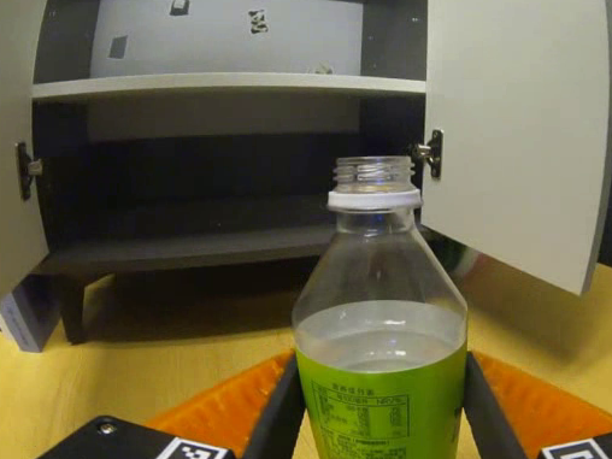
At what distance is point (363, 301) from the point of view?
0.379 ft

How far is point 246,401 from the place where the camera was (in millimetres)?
115

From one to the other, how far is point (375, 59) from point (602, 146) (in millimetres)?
466

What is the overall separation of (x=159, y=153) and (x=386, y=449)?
0.614 metres

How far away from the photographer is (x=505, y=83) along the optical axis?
291 mm

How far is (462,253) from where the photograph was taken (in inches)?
22.64

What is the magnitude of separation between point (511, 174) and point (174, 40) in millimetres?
573

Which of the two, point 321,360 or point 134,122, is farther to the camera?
point 134,122

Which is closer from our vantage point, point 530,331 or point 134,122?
point 530,331

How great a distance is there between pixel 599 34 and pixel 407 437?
1.002 feet

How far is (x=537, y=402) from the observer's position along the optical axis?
0.094 meters

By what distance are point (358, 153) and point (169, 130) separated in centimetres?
34.2

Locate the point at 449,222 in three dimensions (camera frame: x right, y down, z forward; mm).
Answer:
(162, -8, 414)

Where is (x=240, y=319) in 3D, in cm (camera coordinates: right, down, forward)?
(-10.2, 15.3, 55.9)

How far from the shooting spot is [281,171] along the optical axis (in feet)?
2.206

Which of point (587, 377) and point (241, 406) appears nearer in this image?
point (241, 406)

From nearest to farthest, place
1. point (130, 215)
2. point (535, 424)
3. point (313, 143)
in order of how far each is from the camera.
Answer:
1. point (535, 424)
2. point (130, 215)
3. point (313, 143)

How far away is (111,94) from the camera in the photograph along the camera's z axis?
0.364 metres

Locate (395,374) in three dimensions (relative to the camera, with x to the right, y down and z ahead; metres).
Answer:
(0.024, 0.048, 0.103)

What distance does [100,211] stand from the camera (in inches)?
22.96

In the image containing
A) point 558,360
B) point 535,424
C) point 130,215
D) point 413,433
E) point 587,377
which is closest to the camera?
point 535,424

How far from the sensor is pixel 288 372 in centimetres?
13.5

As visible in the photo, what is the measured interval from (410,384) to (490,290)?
51.3cm
